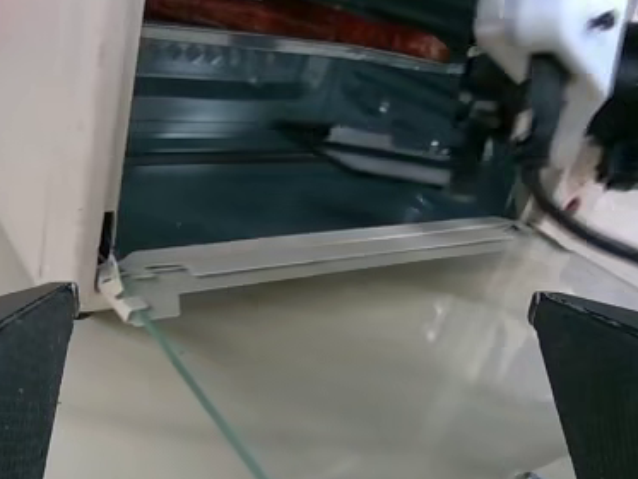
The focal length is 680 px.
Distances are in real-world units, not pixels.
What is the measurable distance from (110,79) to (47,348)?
144 mm

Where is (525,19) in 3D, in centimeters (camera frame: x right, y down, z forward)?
(6.2, -6.6, 21.1)

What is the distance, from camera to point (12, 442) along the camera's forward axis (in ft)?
0.237

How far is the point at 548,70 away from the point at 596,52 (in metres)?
0.015

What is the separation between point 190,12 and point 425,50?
0.129 metres

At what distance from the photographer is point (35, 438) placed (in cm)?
8.0

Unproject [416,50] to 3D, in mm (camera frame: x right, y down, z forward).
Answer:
(51, -101, 370)

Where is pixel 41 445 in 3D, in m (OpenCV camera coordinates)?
(-0.036, 0.027, 0.083)

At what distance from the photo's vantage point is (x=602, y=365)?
8.6 cm

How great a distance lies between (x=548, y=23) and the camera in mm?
208

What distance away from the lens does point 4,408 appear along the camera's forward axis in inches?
2.76

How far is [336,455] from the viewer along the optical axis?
23.1 centimetres

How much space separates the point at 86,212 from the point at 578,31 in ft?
0.554

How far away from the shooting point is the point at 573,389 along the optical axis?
0.304 feet

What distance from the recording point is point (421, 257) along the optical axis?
325mm

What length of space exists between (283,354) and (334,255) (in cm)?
4.7

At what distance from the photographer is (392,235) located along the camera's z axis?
32.5cm
